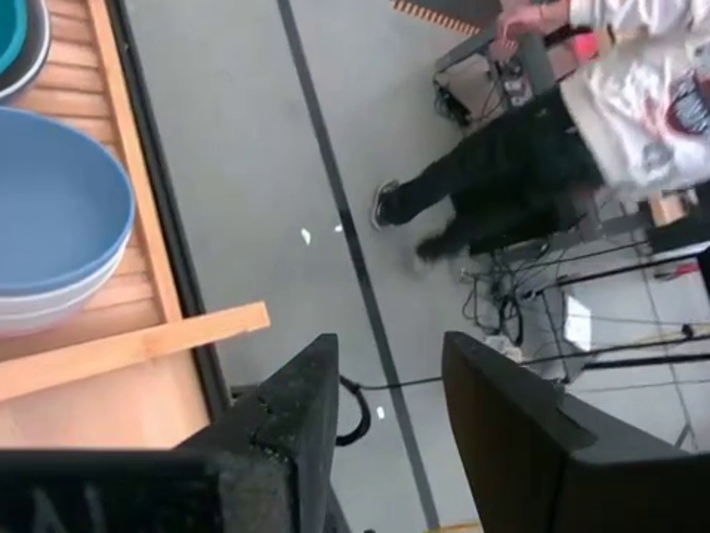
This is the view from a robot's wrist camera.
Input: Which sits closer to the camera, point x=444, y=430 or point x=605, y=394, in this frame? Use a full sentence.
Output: Of point x=444, y=430 and point x=605, y=394, nearest the camera position is point x=444, y=430.
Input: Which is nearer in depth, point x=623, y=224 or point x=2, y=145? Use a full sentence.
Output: From the camera's viewpoint, the closer of point x=623, y=224 and point x=2, y=145 is point x=2, y=145.
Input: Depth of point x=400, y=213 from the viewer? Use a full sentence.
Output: The camera sees point x=400, y=213 at a depth of 6.5 feet.
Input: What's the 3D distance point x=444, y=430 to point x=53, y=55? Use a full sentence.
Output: The real-world distance between point x=444, y=430 and point x=53, y=55 is approximately 6.2 feet.
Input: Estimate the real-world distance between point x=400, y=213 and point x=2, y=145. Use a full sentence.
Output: The distance separating point x=400, y=213 and point x=2, y=145 is roughly 5.6 feet.
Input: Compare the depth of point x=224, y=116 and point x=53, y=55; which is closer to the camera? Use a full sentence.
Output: For point x=224, y=116 versus point x=53, y=55, closer to the camera is point x=53, y=55.
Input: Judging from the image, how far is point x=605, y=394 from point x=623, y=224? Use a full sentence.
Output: Between point x=605, y=394 and point x=623, y=224, the distance is 4.2 feet.
